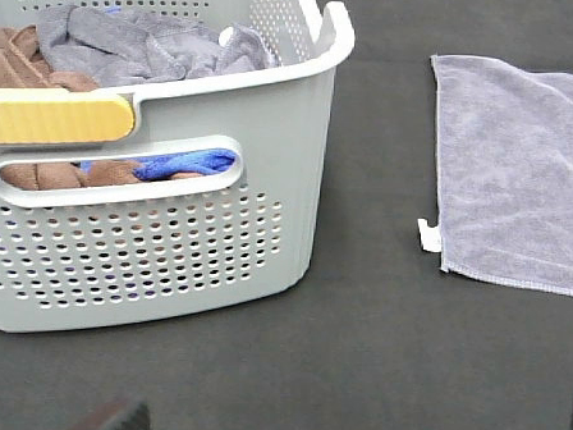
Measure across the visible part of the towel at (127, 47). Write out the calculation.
True span ≈ 18.3 cm
Endpoints: (41, 43), (270, 54)
Apparent span = √((270 - 41)² + (54 - 43)²) = 229 px
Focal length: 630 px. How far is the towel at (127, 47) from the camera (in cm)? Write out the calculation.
Depth = focal length × true span / apparent span = 630 × 18.3 / 229 = 50.3 cm
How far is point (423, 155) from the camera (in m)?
0.597
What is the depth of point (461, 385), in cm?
43.2
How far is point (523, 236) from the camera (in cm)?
53.7
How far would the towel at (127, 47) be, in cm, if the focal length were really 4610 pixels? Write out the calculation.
Depth = focal length × true span / apparent span = 4610 × 18.3 / 229 = 368.4 cm
